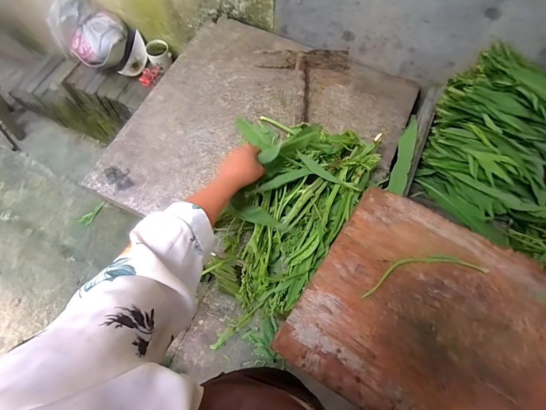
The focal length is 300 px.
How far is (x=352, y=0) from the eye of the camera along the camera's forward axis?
707 mm

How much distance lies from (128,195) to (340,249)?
0.460m

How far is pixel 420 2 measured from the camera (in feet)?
2.132

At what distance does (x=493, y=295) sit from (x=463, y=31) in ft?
1.743

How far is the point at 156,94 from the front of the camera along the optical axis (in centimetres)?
75.0

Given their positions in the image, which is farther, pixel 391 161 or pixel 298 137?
pixel 391 161

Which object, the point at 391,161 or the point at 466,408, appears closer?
the point at 466,408

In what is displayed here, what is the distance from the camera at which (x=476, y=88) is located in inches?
25.94

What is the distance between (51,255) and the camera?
1348mm

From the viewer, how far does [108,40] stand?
102.4 centimetres

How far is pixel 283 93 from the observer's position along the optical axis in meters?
0.767

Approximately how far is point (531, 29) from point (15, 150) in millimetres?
2135

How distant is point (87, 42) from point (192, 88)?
599mm

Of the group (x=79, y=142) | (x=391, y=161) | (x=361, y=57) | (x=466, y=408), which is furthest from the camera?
(x=79, y=142)

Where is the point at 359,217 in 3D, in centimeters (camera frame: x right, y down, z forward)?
(16.9, 2.7, 59.6)

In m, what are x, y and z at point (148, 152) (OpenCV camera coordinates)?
(-0.290, -0.121, 0.687)

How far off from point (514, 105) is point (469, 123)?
0.078m

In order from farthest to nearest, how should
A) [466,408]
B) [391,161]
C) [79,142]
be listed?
[79,142] > [391,161] > [466,408]

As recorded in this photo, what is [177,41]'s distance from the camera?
3.512 ft

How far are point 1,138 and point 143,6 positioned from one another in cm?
127.0

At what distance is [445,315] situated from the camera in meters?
0.520

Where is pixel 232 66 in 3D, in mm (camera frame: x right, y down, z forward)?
(-107, -357, 797)

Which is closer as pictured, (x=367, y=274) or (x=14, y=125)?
(x=367, y=274)
